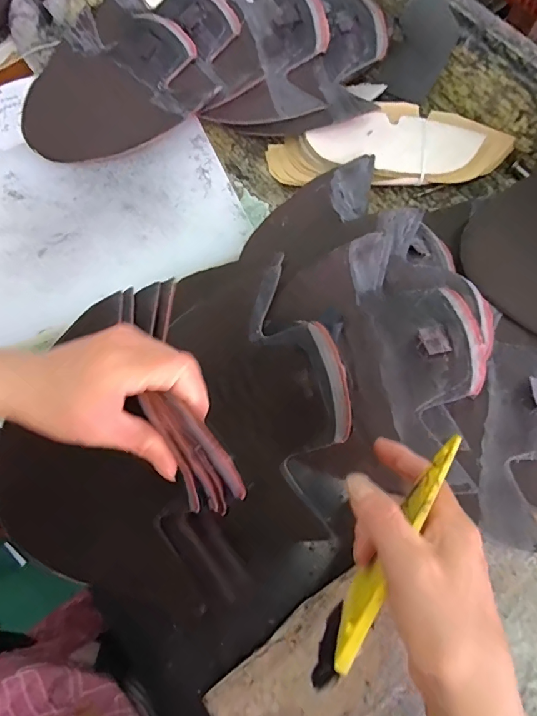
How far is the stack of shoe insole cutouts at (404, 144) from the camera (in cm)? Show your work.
Edge pixels: (268, 145), (513, 145)
True size across the view ≈ 23.5 cm
Apparent size = 513 − 268 = 245 px
Focal length ≈ 440 px
Depth = focal length × true size / apparent size = 440 × 23.5 / 245 = 42.2 cm
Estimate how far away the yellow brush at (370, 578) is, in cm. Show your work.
Edge pixels: (451, 437), (320, 690)
True size across the view ≈ 14.8 cm
Apparent size = √((451 − 320)² + (690 − 437)²) = 285 px
Depth = focal length × true size / apparent size = 440 × 14.8 / 285 = 22.8 cm
